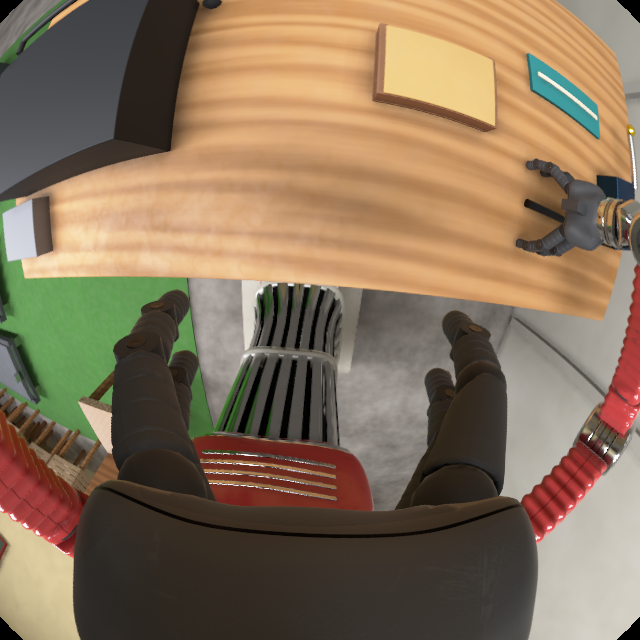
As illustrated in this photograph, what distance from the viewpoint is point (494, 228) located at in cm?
33.4

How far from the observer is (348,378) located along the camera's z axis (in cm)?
136.1

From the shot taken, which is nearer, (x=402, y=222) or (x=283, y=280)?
(x=402, y=222)

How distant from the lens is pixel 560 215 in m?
0.299

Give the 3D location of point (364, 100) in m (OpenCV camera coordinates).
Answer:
(0.060, -0.296, 0.265)

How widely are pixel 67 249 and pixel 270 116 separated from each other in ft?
1.522

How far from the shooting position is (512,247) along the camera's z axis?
345 millimetres

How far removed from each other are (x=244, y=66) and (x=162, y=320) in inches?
15.34

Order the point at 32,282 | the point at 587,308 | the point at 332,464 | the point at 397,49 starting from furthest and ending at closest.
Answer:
the point at 32,282 > the point at 587,308 > the point at 332,464 > the point at 397,49

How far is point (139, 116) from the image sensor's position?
0.640ft

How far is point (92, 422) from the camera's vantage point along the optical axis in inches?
37.35

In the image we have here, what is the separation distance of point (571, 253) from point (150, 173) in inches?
30.06

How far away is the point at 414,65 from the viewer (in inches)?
8.16

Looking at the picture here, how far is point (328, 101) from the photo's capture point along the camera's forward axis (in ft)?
0.876

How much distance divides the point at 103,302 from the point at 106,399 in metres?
0.882

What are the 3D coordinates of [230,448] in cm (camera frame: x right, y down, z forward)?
(-13.7, 19.7, 35.4)

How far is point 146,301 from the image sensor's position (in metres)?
1.163

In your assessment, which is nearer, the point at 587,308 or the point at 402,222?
the point at 402,222

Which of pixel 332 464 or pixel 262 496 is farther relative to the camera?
pixel 332 464

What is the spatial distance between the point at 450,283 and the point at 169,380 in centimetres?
40.3

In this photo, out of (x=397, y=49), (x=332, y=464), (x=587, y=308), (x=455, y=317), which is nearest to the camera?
(x=455, y=317)

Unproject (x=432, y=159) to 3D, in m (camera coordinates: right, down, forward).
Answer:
(0.158, -0.225, 0.298)

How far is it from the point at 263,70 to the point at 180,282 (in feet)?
3.513
